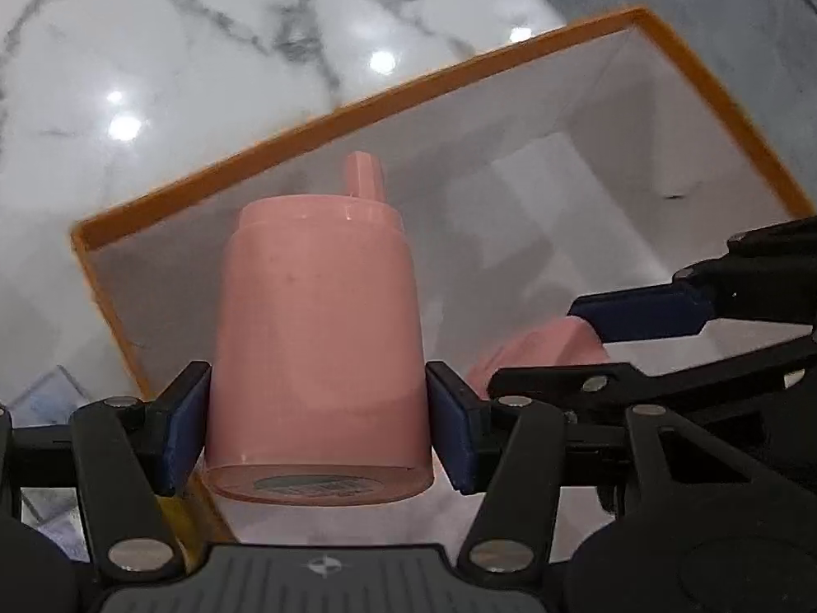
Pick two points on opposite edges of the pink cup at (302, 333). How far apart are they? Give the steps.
Actual size ≈ 4.7 cm
Endpoints: (215, 342), (420, 323)
Size in the image = √((420 - 215)² + (342 - 323)²) = 206 px
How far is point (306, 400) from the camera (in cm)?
12.0
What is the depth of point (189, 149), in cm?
33.5
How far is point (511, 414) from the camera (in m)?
0.102
